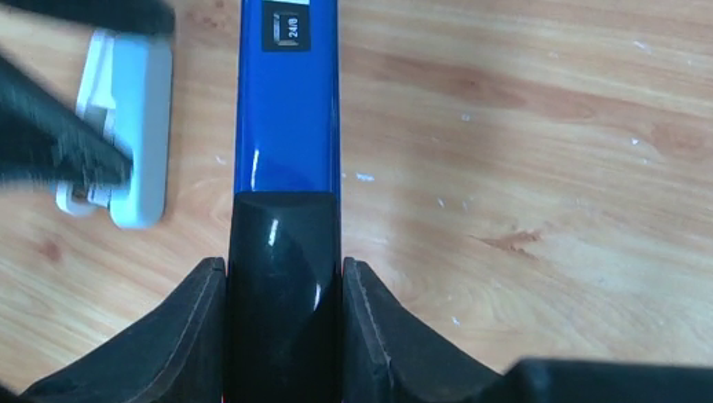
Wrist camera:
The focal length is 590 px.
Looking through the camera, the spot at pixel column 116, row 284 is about 0.32 m away.
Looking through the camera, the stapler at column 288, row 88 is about 0.15 m away.
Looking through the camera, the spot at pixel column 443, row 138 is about 0.28 m away.
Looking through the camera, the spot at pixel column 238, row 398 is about 0.13 m away.
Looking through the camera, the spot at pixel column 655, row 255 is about 0.26 m away.
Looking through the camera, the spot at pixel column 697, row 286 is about 0.25 m away.
